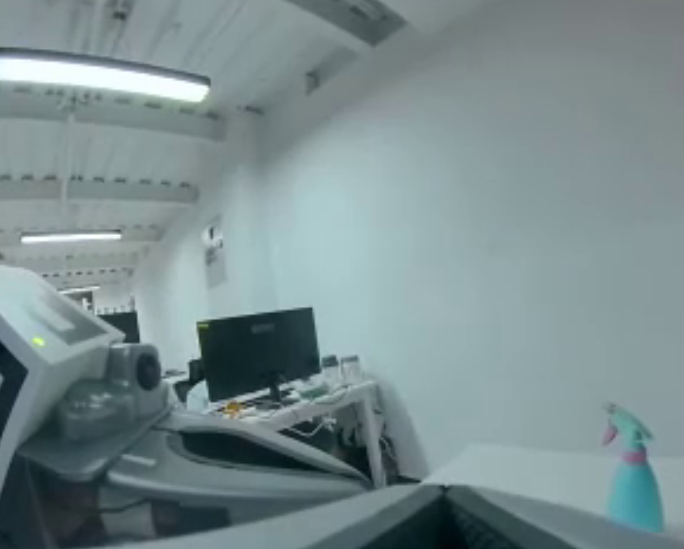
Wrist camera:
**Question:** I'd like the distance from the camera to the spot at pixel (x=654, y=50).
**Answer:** 87 cm

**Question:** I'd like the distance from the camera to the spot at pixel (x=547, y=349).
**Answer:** 124 cm

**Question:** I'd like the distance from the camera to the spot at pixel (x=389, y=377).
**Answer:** 193 cm

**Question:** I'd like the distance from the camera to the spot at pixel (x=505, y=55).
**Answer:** 135 cm

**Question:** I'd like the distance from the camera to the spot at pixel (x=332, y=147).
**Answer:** 224 cm

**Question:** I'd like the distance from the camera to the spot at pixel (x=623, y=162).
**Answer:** 100 cm

